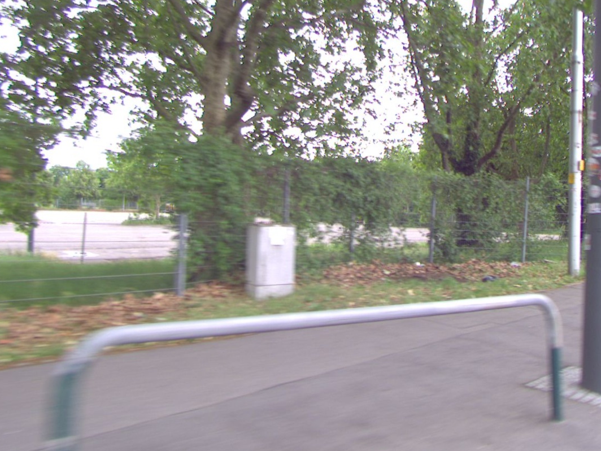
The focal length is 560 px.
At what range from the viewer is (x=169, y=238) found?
7326 millimetres

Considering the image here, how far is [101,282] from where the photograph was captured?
24.1 feet

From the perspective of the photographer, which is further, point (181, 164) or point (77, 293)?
point (181, 164)

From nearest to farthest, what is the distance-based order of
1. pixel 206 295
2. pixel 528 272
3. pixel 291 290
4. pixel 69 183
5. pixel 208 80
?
pixel 69 183
pixel 206 295
pixel 291 290
pixel 208 80
pixel 528 272

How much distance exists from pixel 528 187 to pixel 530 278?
12.8 ft

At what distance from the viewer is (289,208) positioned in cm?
971

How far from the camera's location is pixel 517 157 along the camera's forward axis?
91.3 feet

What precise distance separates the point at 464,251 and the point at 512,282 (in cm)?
638

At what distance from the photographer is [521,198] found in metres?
13.4

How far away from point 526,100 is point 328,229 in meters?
7.93

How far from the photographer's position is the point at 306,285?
8474 millimetres

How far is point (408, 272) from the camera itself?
11.7 metres

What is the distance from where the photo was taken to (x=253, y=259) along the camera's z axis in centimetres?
794

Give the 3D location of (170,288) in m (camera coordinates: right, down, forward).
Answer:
(-1.75, 0.81, 7.77)

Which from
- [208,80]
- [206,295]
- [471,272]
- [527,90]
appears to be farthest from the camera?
[527,90]

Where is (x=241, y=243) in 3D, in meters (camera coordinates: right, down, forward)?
(-0.87, 0.26, 8.50)

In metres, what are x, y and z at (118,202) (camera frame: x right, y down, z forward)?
(-2.14, -0.27, 6.79)

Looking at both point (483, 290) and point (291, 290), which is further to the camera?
point (483, 290)

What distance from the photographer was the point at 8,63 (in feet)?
47.6

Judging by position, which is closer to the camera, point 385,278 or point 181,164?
point 181,164

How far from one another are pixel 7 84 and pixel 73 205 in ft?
38.8

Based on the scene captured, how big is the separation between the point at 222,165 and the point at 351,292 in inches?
99.6

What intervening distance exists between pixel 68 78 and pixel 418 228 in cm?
1328
